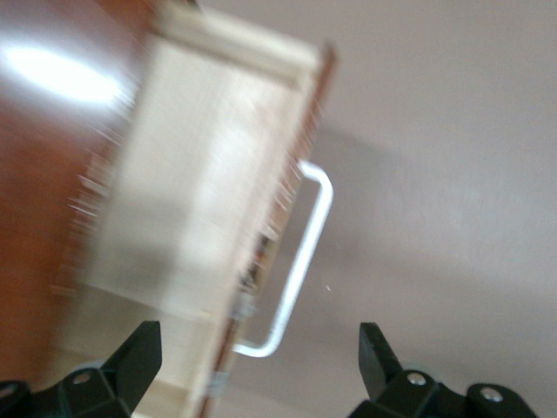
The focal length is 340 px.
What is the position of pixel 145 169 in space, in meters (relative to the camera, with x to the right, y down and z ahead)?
(-0.114, -0.037, 0.283)

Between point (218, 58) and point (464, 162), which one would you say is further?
point (464, 162)

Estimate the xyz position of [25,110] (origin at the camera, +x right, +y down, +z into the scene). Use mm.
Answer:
(-164, -66, 215)

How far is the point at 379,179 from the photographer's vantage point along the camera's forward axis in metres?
0.417

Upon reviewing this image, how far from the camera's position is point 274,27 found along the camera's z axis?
0.416 metres

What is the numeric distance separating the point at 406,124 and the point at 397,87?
0.155 ft

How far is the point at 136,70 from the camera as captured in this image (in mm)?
215

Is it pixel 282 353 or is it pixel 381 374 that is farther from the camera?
pixel 282 353

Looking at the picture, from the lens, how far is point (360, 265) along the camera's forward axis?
42.2cm

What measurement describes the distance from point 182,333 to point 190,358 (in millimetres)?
24

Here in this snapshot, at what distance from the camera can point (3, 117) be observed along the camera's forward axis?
216mm

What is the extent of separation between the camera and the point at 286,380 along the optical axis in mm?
432

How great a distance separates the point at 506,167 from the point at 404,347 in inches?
10.05

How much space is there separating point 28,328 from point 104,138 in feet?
0.449

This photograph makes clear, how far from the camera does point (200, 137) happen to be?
0.282 m

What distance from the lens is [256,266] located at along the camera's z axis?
244 millimetres

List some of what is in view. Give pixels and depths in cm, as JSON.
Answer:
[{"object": "handle", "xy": [305, 253], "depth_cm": 42.5}]

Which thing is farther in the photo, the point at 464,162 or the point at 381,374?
the point at 464,162
